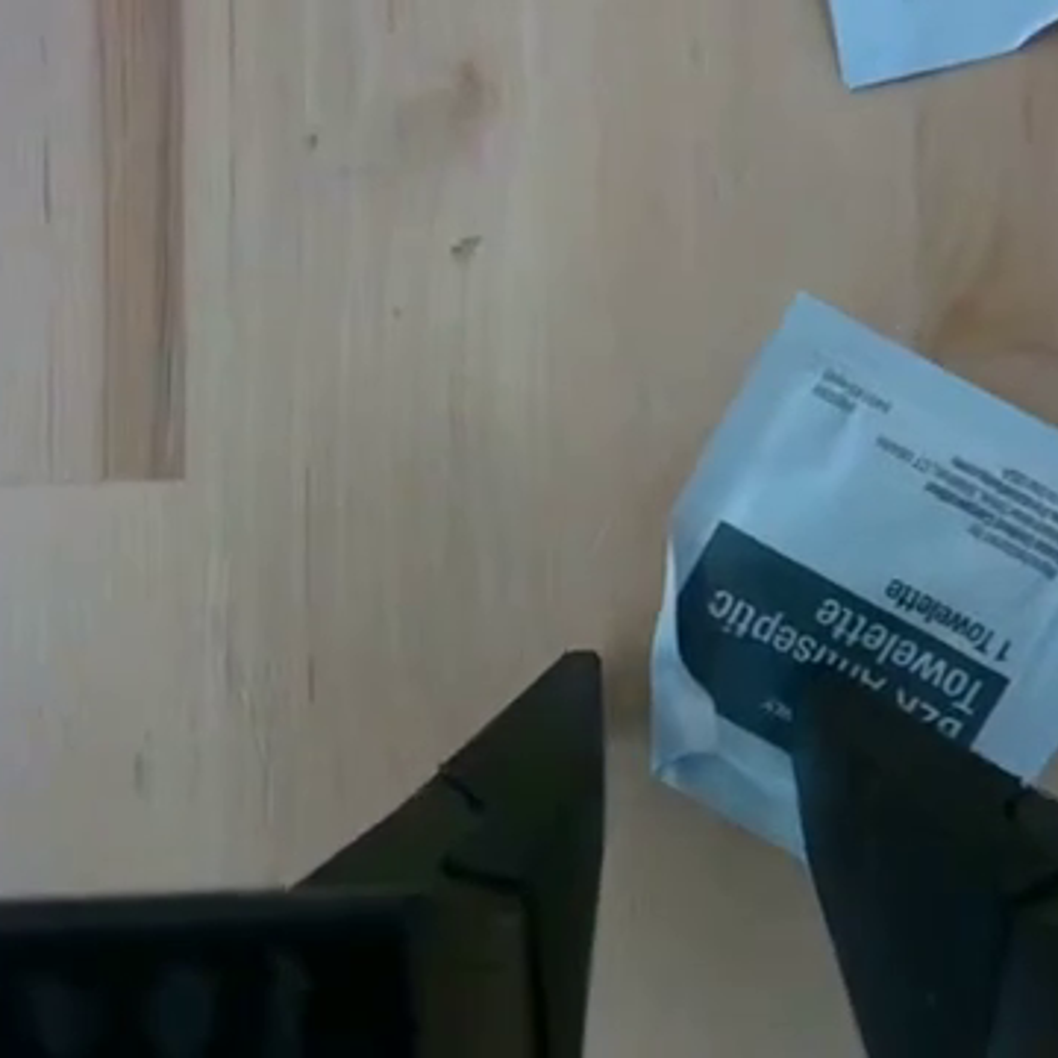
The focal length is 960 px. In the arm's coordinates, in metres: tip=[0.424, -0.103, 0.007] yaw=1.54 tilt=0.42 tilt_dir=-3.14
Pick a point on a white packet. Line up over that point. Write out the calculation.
White packet: pixel (918, 545)
Where the gripper would land: (711, 702)
Error right in the picture ≈ 0.021 m
Error up in the picture ≈ 0.018 m
Picture right, in the arm's axes = (cos(yaw), sin(yaw)) = (cos(1.54), sin(1.54)) = (0.031, 1.000)
Picture up, in the arm's axes = (-sin(yaw), cos(yaw)) = (-1.000, 0.031)
Move = error right × picture right + error up × picture up = 0.021 × (0.031, 1.000) + 0.018 × (-1.000, 0.031) = (-0.017, 0.022) m
Goal = tip + move = (0.424, -0.103) + (-0.017, 0.022) = (0.407, -0.081) m
Distance to move = √((-0.017)² + 0.022²) = 0.028 m
Lined up already (within 0.02 m)? 0.028 ≥ 0.02, so no
